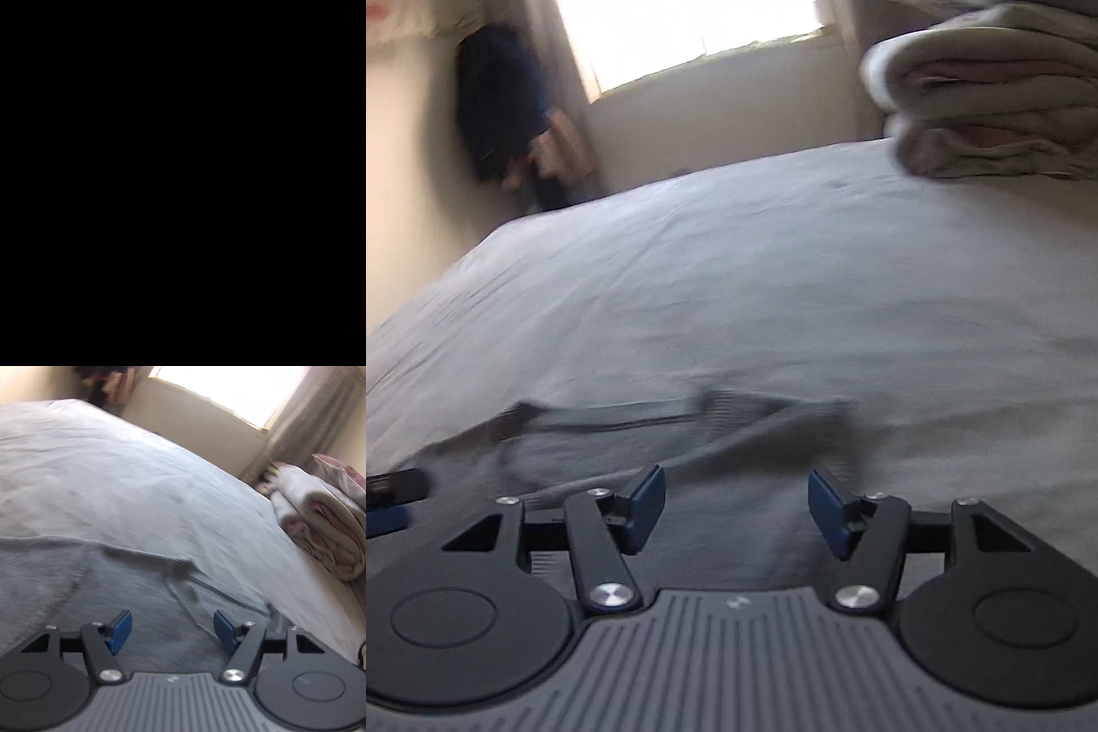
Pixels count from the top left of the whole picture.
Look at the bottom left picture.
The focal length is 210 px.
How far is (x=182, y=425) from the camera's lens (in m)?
1.856

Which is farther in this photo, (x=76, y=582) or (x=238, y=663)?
(x=76, y=582)

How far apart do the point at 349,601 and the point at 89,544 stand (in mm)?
871

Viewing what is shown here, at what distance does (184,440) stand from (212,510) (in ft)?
5.755

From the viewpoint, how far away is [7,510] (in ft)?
0.593

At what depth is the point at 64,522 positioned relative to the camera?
0.220 m

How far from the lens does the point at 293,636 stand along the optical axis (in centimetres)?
7.7

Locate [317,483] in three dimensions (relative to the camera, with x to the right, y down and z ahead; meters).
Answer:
(0.592, -0.297, 0.755)

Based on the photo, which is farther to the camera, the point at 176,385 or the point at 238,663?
the point at 176,385

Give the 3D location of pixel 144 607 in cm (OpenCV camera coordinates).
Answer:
(-3.6, 5.4, 18.8)

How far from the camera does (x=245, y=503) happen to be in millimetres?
752

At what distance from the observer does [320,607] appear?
1.383 feet

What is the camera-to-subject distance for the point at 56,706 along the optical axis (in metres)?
0.038

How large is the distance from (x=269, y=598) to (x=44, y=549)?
32.8 centimetres

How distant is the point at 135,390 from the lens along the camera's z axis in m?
1.688

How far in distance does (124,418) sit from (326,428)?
6.857 ft

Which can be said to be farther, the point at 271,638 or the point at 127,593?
the point at 127,593

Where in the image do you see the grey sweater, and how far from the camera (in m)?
(34, 591), 0.140 m
